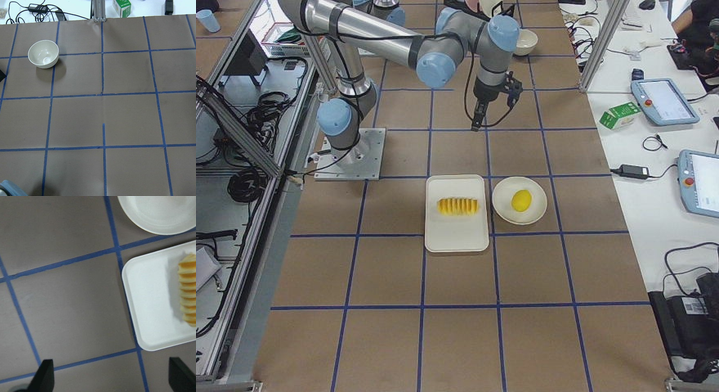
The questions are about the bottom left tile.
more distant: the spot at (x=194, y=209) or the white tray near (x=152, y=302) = The white tray near (x=152, y=302)
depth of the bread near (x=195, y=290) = 363 millimetres
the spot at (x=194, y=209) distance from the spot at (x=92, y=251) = 206 millimetres
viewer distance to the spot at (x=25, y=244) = 372 millimetres
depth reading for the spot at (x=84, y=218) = 362 millimetres
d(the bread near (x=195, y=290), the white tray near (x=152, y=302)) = 88 millimetres
